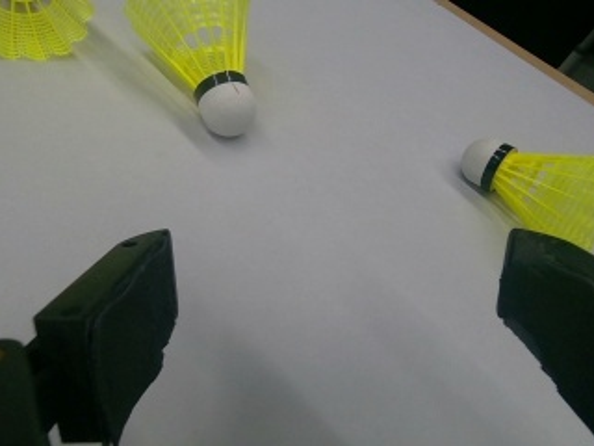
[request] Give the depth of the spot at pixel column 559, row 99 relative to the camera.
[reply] The spot at pixel column 559, row 99 lies at roughly 33.9 cm from the camera.
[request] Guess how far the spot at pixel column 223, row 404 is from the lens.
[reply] The spot at pixel column 223, row 404 sits 12.4 cm from the camera.
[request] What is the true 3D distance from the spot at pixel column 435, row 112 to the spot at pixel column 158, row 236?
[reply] The estimated distance from the spot at pixel column 158, row 236 to the spot at pixel column 435, row 112 is 23.3 cm.
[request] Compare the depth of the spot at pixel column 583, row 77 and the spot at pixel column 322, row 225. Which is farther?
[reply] Out of the spot at pixel column 583, row 77 and the spot at pixel column 322, row 225, the one further from the camera is the spot at pixel column 583, row 77.
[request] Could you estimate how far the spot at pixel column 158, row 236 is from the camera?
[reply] Seen from the camera, the spot at pixel column 158, row 236 lies at a depth of 8.8 cm.
